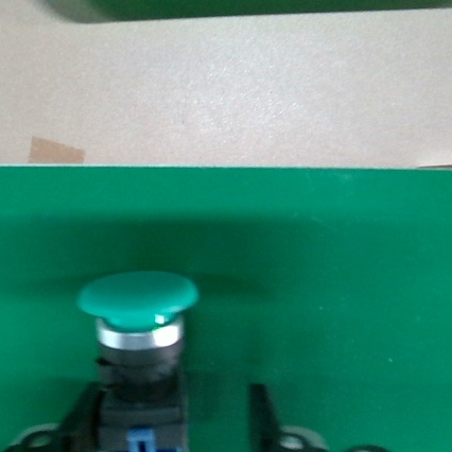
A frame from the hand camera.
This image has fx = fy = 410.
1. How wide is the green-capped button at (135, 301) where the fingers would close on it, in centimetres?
Around 3.8 cm, I'd say.
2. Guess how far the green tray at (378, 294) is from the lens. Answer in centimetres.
About 15.2 cm from the camera.
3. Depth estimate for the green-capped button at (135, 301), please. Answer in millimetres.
About 129 mm.
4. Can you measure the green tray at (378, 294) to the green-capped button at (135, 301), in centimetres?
Looks like 8.9 cm.
